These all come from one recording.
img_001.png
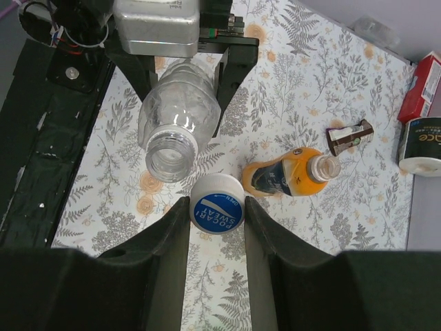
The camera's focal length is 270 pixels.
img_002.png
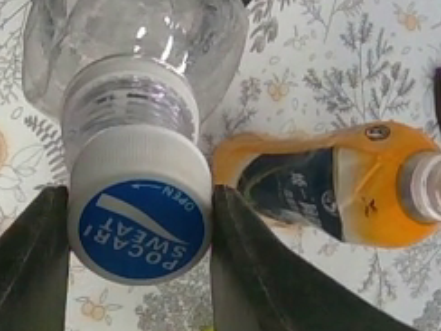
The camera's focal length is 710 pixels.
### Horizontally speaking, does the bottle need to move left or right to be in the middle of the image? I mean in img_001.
left

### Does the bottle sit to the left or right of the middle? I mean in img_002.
left

